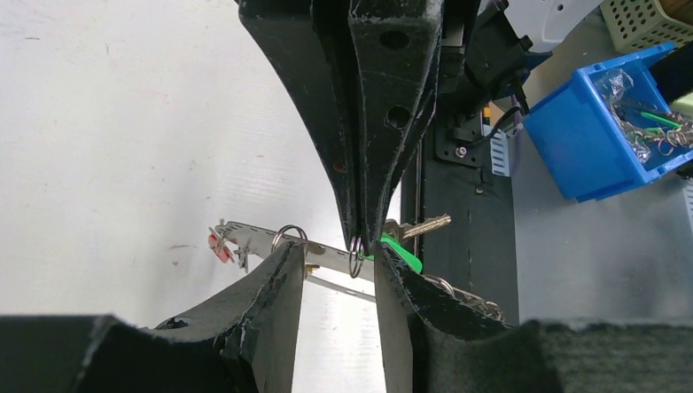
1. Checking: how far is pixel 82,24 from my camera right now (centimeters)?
Maybe 41.2 cm.
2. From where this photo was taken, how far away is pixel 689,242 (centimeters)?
Its depth is about 58.9 cm.
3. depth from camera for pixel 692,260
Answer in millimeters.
Around 579 mm.
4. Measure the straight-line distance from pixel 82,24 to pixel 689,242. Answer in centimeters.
I'd say 87.0 cm.
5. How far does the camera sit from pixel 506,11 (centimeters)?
Pixel 506,11 sits about 39.9 cm away.
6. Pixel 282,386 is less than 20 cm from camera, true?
yes
